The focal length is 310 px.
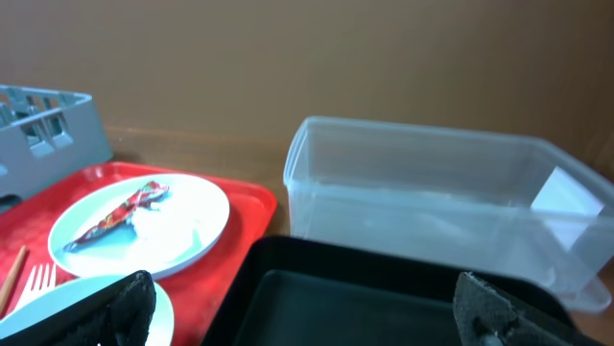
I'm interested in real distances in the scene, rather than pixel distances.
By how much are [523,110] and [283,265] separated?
0.519 m

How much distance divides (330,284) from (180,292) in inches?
5.60

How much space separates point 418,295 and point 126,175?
425 mm

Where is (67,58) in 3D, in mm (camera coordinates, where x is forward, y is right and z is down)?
(583, -448, -216)

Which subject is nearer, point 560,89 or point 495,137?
point 495,137

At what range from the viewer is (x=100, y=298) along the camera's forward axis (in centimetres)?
7.2

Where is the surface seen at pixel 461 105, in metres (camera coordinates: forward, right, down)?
(0.558, 0.285, -0.121)

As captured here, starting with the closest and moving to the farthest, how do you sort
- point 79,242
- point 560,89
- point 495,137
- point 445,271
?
point 445,271, point 79,242, point 495,137, point 560,89

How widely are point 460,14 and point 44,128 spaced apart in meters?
0.624

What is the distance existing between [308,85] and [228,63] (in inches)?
5.86

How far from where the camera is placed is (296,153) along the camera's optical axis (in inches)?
13.19

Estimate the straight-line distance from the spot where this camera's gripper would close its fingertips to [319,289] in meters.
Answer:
0.221

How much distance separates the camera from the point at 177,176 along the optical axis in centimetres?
42.5

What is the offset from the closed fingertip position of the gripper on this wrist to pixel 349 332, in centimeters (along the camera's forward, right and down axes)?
(16.9, 3.9, 10.1)

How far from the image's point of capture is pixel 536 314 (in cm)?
6.6

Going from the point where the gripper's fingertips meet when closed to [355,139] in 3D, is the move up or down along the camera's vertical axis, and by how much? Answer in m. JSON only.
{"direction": "up", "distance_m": 0.078}

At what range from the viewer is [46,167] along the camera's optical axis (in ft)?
1.334

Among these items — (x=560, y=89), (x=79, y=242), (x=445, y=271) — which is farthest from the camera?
(x=560, y=89)

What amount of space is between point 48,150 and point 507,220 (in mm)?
537

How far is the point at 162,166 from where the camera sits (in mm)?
501

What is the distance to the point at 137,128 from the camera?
0.629 meters

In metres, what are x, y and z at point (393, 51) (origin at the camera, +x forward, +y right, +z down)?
(0.527, 0.152, -0.205)

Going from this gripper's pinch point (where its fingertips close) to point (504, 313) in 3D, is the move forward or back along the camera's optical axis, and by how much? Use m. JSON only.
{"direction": "back", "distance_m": 0.023}

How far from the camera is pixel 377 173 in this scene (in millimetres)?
450

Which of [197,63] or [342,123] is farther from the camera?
[197,63]

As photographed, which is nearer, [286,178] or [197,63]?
[286,178]

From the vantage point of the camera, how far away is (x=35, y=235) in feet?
1.133
